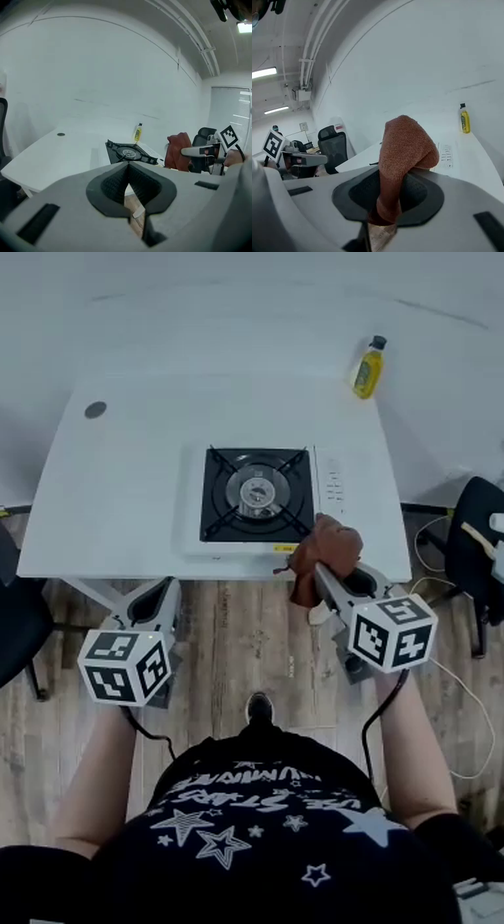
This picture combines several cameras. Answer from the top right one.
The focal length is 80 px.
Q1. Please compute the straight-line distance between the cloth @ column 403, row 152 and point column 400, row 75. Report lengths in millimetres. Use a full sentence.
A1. As the crow flies, the cloth @ column 403, row 152 to point column 400, row 75 is 772 mm.

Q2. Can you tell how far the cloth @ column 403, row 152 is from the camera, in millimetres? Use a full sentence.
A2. From the lens, the cloth @ column 403, row 152 is about 81 mm away.

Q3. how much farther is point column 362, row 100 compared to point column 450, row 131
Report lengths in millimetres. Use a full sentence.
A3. In this image, point column 362, row 100 is behind point column 450, row 131 by roughly 579 mm.

